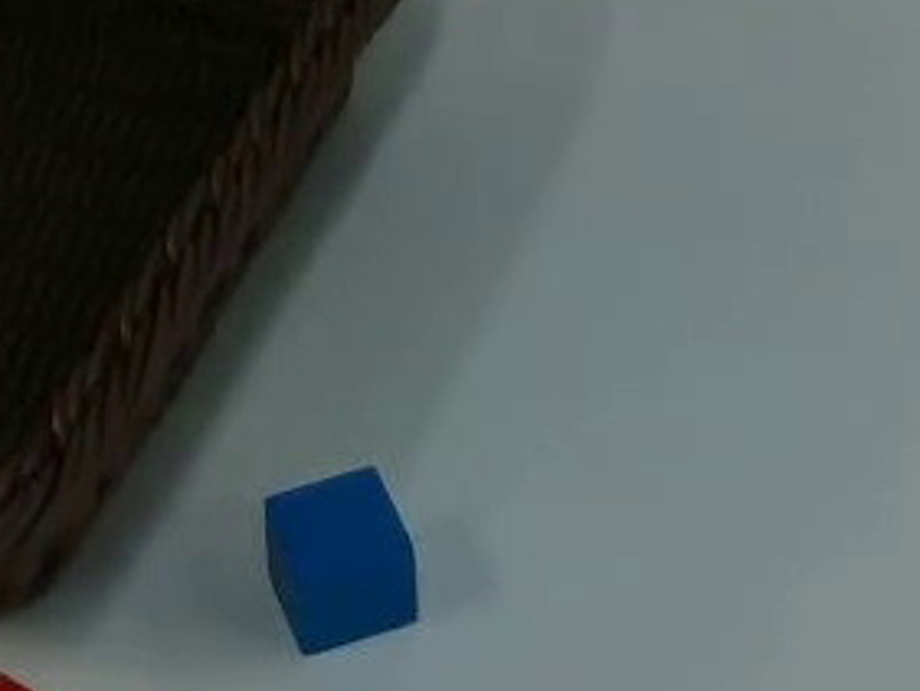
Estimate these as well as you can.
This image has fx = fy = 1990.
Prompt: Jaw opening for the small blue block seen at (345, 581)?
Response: 1.3 inches

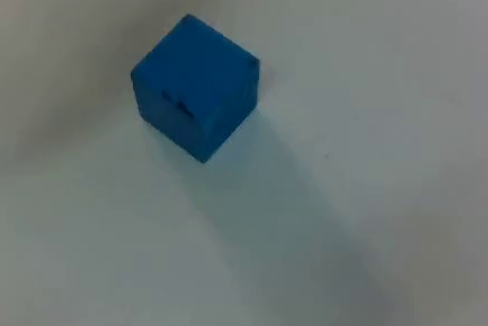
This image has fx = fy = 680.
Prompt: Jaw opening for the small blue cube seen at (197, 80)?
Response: 2.5 inches

